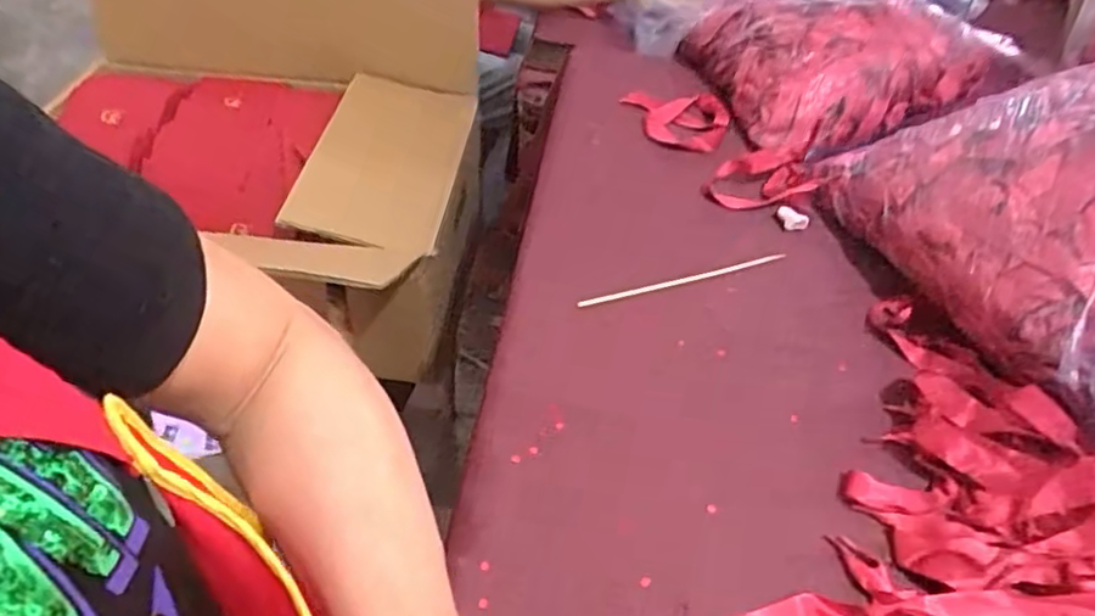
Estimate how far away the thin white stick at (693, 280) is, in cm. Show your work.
Edge pixels: (577, 306), (786, 256)
Physical span ≈ 18.1 cm
Apparent span = √((786 − 577)² + (306 − 256)²) = 215 px
Focal length ≈ 750 px
Depth = focal length × physical span / apparent span = 750 × 18.1 / 215 = 63.1 cm
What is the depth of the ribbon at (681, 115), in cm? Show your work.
Edge pixels: (619, 102), (722, 104)
Physical span ≈ 10.6 cm
Apparent span = √((722 − 619)² + (104 − 102)²) = 103 px
Depth = focal length × physical span / apparent span = 750 × 10.6 / 103 = 77.2 cm
